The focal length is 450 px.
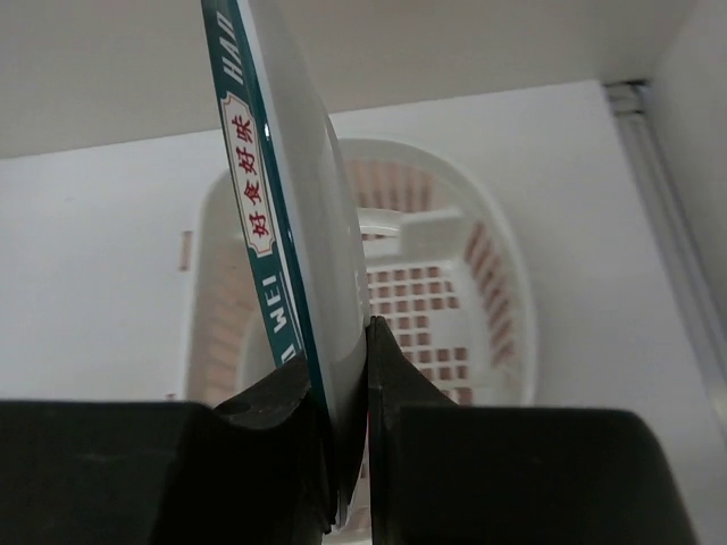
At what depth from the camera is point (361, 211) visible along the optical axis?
60.8 cm

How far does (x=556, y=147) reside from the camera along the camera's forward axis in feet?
2.13

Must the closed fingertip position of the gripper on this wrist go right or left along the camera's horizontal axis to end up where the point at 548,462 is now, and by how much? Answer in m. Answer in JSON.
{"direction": "right", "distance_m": 0.018}

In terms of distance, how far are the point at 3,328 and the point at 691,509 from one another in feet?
2.92

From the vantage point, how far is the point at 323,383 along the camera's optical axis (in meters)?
0.09

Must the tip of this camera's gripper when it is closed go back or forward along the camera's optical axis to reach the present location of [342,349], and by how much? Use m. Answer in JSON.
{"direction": "back", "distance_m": 0.044}

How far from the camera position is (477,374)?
52.4 cm

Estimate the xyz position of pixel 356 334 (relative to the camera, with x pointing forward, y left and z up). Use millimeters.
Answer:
(115, 4, -17)

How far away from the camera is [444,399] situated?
0.260 ft

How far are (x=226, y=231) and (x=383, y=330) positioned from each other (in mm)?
423

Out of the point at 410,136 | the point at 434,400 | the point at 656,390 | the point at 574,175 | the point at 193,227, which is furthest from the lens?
the point at 410,136

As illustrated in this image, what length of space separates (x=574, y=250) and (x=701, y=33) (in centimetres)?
32.1

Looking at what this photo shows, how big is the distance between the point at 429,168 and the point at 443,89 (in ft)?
0.86

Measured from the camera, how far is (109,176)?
71.6cm

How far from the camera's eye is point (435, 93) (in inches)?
27.34

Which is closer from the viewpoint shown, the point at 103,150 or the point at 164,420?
the point at 164,420

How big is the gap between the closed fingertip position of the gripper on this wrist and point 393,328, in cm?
41.7

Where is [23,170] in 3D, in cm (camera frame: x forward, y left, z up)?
(74.2, 59.0, 16.6)

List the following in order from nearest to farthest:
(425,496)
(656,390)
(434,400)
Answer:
1. (425,496)
2. (434,400)
3. (656,390)

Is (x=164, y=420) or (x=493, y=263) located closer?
(x=164, y=420)

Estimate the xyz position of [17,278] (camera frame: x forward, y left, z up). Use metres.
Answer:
(0.660, 0.533, -0.014)

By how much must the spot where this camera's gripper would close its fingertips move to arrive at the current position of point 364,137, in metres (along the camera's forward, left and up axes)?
(0.338, 0.005, 0.163)

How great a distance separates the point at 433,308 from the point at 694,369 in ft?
1.02

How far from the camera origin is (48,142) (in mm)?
731

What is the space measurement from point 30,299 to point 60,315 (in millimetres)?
62

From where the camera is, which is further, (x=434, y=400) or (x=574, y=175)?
(x=574, y=175)

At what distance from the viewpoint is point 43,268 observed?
661 millimetres
